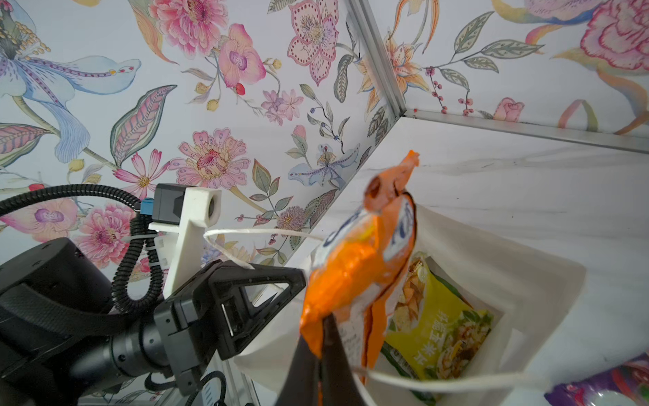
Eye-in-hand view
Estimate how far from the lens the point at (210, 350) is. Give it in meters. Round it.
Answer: Approximately 0.19m.
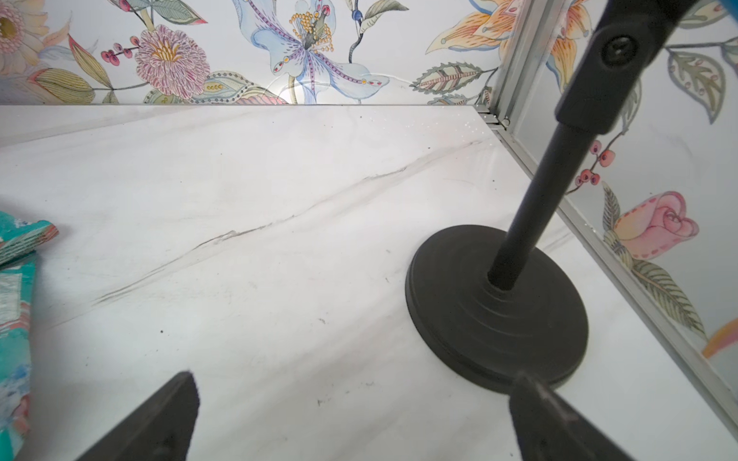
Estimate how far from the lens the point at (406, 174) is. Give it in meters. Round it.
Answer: Approximately 0.33m.
